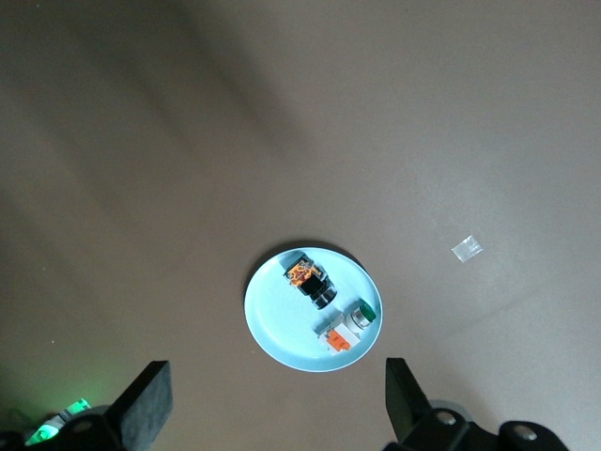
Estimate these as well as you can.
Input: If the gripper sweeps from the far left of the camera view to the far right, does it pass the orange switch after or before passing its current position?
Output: After
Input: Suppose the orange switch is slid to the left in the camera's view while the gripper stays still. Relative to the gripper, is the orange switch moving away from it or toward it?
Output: Toward it
